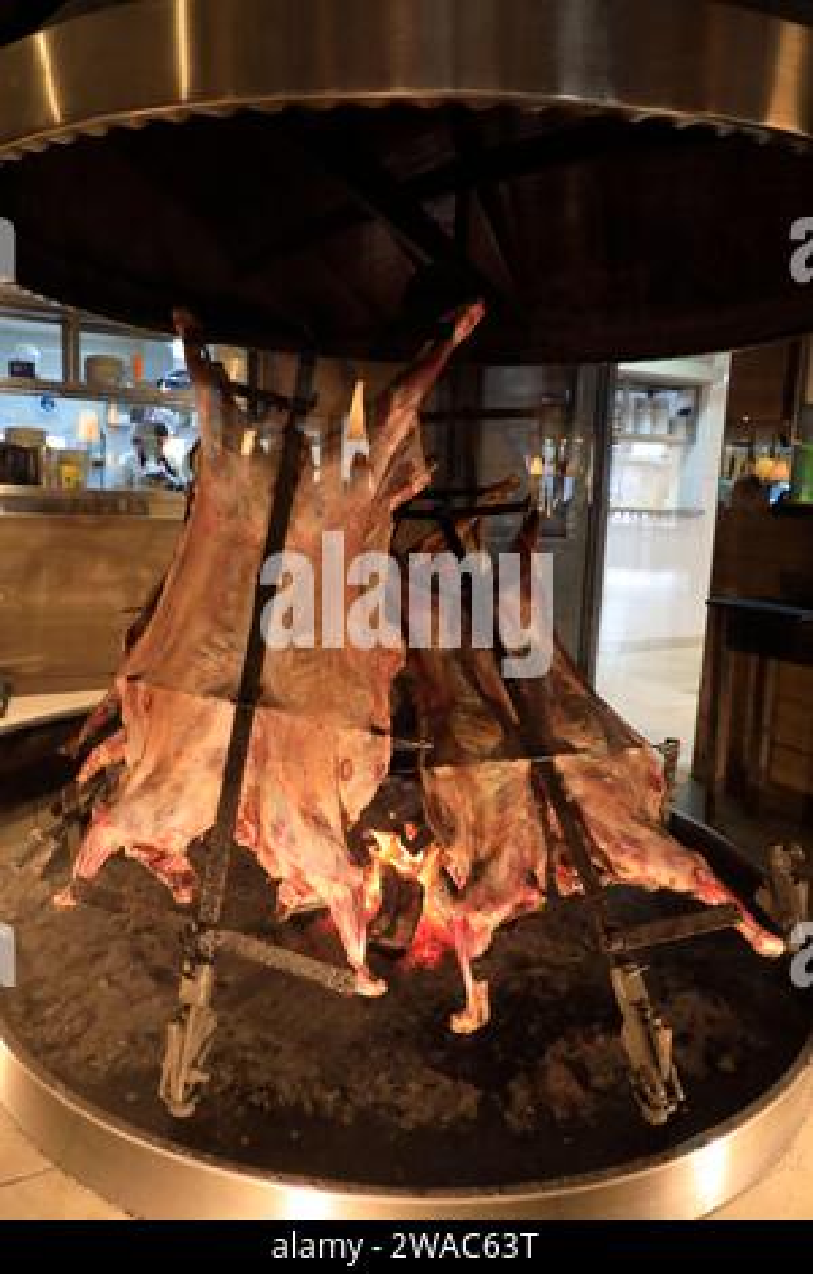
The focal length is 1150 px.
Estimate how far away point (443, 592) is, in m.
2.165
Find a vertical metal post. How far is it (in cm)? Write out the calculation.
Location: (226, 817)
Opposite edges: (177, 1115), (307, 356)
Size in pixels = sqrt((307 - 177)^2 + (1115 - 356)^2) = 770 px
Physical size: about 115.5 cm
Distance from the camera = focal length * physical size / size in pixels = 1150 * 115.5 / 770 = 172.5 cm
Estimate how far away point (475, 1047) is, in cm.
197.9
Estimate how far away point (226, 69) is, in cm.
131.2
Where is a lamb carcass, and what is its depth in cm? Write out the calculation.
Location: (296, 684)
Opposite edges: (188, 901), (464, 310)
Size in pixels = sqrt((464 - 188)^2 + (901 - 310)^2) = 652 px
Physical size: about 106.8 cm
Distance from the camera = focal length * physical size / size in pixels = 1150 * 106.8 / 652 = 188.4 cm
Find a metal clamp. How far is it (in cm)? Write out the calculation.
Location: (646, 1047)
Opposite edges: (624, 966), (665, 1120)
Size in pixels = sqrt((665 - 624)^2 + (1120 - 966)^2) = 159 px
Physical size: about 24.5 cm
Distance from the camera = focal length * physical size / size in pixels = 1150 * 24.5 / 159 = 177.2 cm
